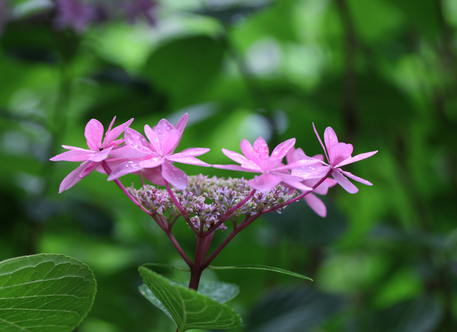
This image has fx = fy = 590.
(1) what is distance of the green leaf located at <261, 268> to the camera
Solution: 24.0 centimetres or so.
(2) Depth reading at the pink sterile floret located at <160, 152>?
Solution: Roughly 25.2 centimetres.
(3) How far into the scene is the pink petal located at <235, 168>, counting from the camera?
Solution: Around 24.0 centimetres.
